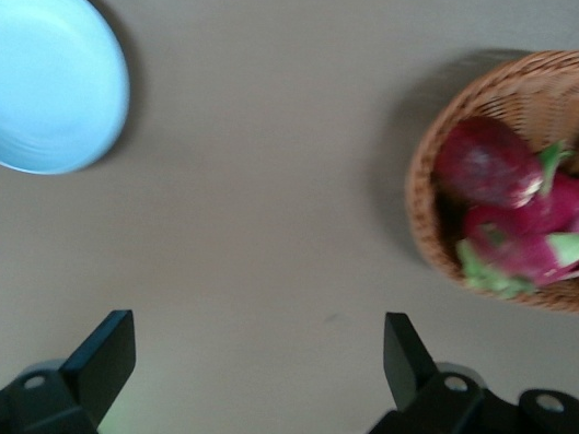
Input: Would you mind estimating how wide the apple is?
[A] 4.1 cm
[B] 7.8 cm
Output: B
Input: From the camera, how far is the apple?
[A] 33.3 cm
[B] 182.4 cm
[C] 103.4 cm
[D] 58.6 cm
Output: A
